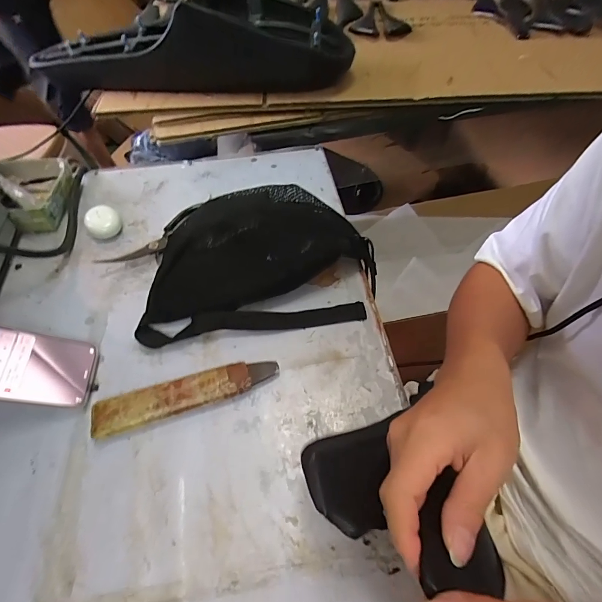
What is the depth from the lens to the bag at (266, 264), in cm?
44.9
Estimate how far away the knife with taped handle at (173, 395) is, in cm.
39.2
